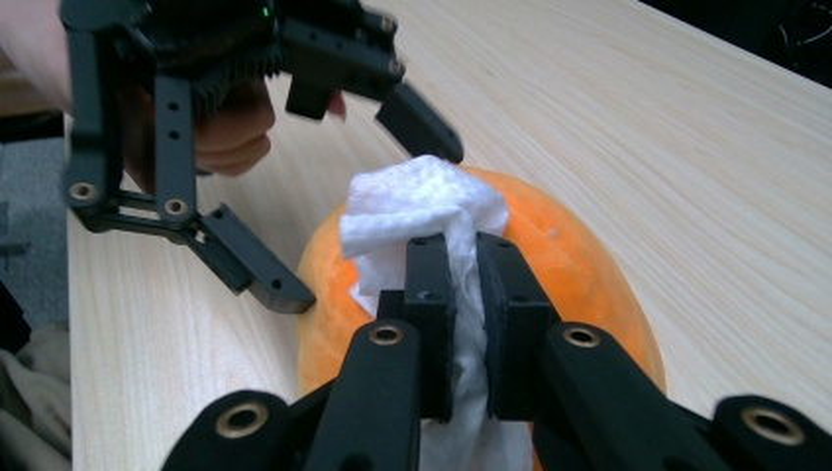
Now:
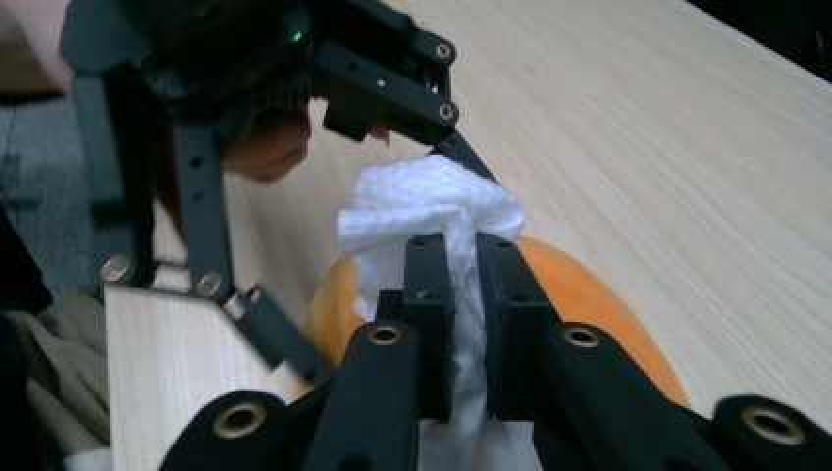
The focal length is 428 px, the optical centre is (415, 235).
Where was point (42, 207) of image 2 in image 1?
[31, 251]
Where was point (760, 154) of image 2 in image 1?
[715, 135]
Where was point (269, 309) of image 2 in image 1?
moved
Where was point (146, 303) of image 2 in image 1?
[110, 318]
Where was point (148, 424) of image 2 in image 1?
[110, 439]
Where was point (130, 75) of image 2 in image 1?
moved
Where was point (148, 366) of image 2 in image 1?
[111, 381]
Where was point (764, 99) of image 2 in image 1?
[717, 84]
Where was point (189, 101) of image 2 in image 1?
moved
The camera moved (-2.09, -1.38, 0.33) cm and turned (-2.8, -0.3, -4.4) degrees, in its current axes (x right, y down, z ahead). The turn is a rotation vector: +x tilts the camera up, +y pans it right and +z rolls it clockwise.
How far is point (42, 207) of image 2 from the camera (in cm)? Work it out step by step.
Match in image 1: (31, 251)
Lens distortion: small
Without the rotation = (31, 251) rotated by (2.8, 0.3, 4.4) degrees = (35, 201)
Disparity in x = 35 − 42 = -7 px, too small to triangulate
Depth ≈ 109.9 cm
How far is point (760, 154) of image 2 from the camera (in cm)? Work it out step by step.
Match in image 1: (715, 135)
Lens distortion: small
Without the rotation = (715, 135) rotated by (2.8, 0.3, 4.4) degrees = (730, 136)
Disparity in x = 730 − 760 = -30 px
Pixels from centre = 730 − 415 = 315 px
Depth = (focal length × move right − pixels from centre × move ahead) ÷ disparity = (428 × (-2.09) − 315 × 0.33) ÷ (-30) = (-894.52 − 103.95) ÷ (-30) = -998.47 ÷ (-30) = 33.3 cm
